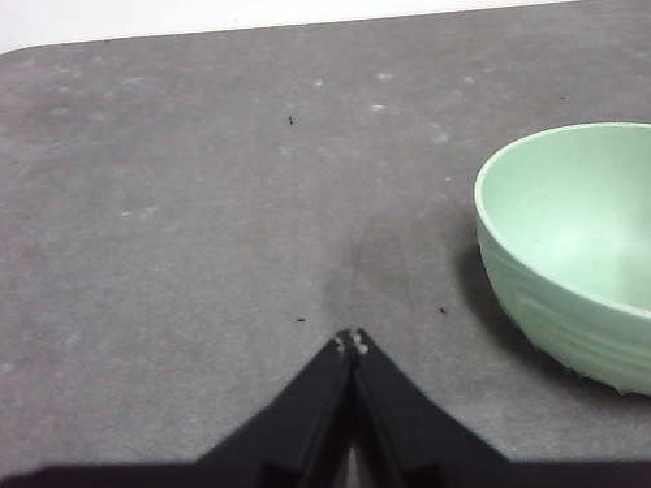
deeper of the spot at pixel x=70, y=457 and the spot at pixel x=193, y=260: The spot at pixel x=193, y=260.
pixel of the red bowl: Not in this picture.
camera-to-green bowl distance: 30.4 centimetres.
